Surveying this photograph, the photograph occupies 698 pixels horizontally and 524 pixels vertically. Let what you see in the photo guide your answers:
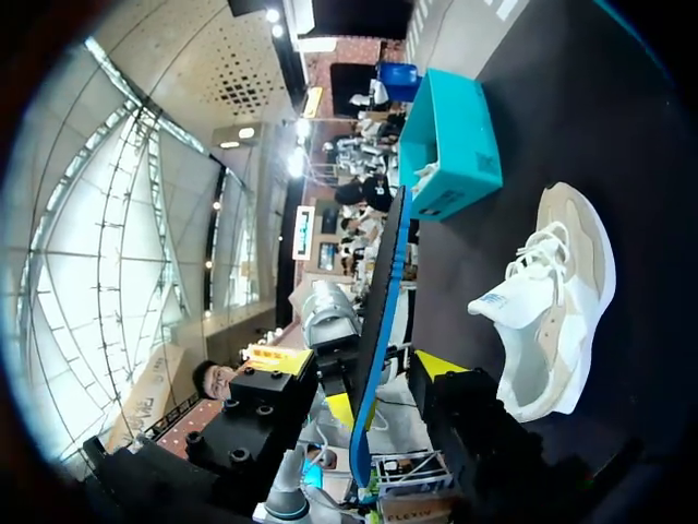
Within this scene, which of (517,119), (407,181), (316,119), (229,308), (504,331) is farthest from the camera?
(229,308)

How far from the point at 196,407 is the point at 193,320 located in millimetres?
2483

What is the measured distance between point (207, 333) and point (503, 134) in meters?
6.567

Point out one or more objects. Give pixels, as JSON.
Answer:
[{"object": "insole", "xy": [378, 317]}]

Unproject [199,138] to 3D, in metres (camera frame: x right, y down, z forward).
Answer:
(-4.229, -3.333, 4.017)

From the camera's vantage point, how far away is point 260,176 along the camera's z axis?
224.71 inches

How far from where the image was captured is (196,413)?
2444 millimetres

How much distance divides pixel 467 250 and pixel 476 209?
105 mm

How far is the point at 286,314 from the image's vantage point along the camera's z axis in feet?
23.101

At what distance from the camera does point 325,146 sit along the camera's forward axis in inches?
161.99

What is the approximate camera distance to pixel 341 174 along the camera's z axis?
590.7 cm

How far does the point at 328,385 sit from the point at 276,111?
23.282ft

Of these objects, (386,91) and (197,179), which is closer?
(386,91)

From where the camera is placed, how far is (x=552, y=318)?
0.153m

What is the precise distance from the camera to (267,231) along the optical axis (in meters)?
6.449

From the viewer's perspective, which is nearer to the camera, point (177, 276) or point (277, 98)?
point (177, 276)

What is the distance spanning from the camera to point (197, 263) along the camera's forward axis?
4655 millimetres

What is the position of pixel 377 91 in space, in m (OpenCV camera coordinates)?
(0.182, -2.405, 2.437)
